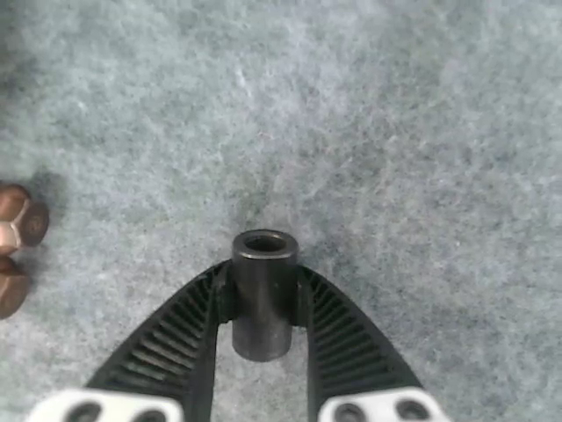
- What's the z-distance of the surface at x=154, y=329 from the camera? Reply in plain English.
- The surface at x=154, y=329 sits about 0.094 meters away.
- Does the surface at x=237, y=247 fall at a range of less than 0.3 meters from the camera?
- yes
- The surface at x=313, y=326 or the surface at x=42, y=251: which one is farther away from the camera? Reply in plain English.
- The surface at x=42, y=251 sits farther back.
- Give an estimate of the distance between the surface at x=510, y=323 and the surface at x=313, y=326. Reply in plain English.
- About 0.081 meters.
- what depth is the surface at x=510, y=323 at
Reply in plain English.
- The surface at x=510, y=323 sits about 0.137 meters away.
